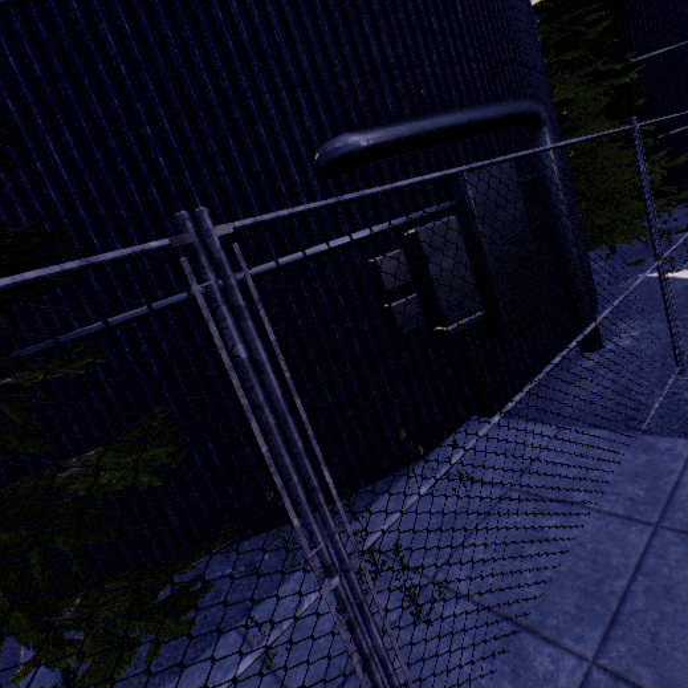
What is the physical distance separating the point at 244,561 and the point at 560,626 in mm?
3341

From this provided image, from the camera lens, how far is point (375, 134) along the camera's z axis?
14.9ft

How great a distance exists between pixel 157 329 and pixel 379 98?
3721 mm

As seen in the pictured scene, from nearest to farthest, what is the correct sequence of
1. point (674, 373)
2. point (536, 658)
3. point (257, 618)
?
point (536, 658)
point (257, 618)
point (674, 373)

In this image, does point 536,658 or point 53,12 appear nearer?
point 536,658

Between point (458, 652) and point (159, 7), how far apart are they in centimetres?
612

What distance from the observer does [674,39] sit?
52.8 ft

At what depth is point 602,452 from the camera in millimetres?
4150

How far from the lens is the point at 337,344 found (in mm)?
5073

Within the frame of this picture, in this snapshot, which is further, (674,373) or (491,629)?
(674,373)

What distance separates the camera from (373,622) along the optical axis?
204cm

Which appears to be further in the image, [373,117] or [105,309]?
[373,117]

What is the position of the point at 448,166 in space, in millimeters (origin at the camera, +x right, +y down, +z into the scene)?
(1388, -2349, 5510)

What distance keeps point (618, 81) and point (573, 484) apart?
12.5 m

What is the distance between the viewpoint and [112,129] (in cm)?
430

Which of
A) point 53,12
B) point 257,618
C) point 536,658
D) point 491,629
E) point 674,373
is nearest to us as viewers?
point 536,658

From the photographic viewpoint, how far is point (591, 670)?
2419 mm

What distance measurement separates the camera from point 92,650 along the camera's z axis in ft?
6.85

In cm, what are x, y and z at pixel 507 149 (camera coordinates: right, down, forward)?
(243, -291, 618)

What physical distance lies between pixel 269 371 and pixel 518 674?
244 cm

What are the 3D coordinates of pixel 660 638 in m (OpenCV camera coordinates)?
(1.85, 1.72, 2.44)

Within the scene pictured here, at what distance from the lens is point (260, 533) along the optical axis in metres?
5.23

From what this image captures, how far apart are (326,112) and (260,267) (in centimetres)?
192
